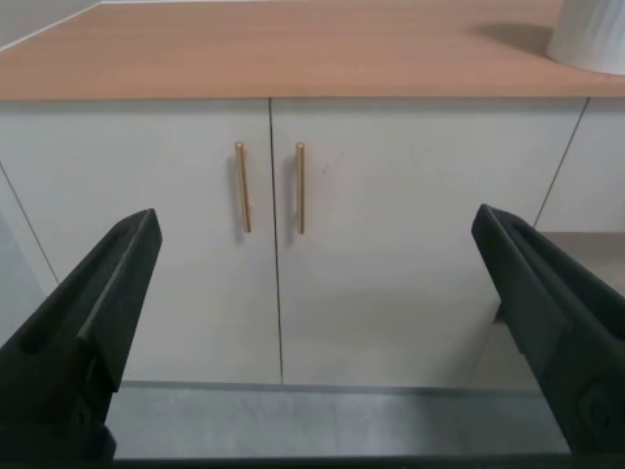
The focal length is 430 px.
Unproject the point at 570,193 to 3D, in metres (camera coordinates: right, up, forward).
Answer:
(0.380, 0.060, 0.646)

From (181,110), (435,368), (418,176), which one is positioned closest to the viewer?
(181,110)

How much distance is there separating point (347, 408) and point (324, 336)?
286 millimetres

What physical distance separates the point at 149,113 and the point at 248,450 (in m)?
0.74

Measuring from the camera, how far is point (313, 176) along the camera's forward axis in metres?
0.61

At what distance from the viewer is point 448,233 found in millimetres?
684

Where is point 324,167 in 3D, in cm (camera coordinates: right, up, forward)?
(1.5, 9.4, 60.4)

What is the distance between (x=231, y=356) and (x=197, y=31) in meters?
0.63

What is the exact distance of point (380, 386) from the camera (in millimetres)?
948

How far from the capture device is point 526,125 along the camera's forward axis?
0.57 metres

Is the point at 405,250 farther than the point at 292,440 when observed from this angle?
No

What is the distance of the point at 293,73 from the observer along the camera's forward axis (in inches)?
22.02

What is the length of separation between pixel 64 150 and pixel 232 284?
33.8 cm

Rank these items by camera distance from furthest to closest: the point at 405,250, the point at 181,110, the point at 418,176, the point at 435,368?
the point at 435,368 > the point at 405,250 > the point at 418,176 > the point at 181,110

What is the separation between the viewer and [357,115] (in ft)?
1.83

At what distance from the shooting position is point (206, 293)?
2.483 feet

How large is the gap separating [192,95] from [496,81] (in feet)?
1.27

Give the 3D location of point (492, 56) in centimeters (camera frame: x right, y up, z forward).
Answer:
(25.8, 25.6, 62.8)

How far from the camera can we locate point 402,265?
28.50 inches

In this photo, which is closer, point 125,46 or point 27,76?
point 27,76

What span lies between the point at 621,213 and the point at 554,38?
0.29 meters

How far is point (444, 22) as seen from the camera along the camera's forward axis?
2.546 feet

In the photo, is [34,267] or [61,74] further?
[34,267]
